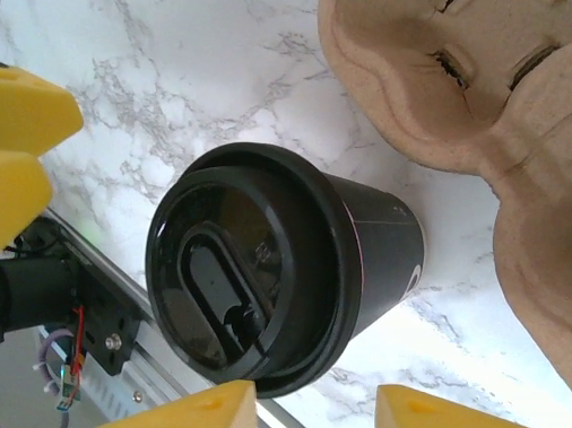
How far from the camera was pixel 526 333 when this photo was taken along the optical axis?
197 mm

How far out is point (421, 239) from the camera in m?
0.22

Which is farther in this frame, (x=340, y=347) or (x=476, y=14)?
(x=476, y=14)

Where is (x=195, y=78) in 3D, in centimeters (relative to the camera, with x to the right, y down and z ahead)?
(-6.5, -9.7, 32.7)

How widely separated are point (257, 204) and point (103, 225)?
30.7 cm

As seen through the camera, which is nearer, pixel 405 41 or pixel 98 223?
pixel 405 41

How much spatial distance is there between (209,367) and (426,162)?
0.325 ft

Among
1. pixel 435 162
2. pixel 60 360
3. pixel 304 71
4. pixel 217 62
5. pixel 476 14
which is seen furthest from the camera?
pixel 60 360

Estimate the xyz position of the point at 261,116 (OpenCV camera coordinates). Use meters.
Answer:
(-0.015, -0.062, 0.291)

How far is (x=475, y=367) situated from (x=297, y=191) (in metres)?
0.14

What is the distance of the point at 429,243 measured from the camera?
225 millimetres

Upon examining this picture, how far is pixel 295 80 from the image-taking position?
0.901 feet

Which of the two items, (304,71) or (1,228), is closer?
(1,228)

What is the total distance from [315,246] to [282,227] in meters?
0.01

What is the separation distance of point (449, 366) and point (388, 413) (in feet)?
0.54

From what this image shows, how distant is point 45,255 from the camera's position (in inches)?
16.27

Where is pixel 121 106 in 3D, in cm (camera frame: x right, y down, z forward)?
(-13.6, -8.9, 38.1)

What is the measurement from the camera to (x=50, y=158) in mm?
454

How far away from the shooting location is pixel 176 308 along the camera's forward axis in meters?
0.16

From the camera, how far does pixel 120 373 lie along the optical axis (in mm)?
390

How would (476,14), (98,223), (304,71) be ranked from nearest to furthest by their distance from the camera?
(476,14) → (304,71) → (98,223)

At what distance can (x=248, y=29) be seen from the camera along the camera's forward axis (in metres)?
0.30

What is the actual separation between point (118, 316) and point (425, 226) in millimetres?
270
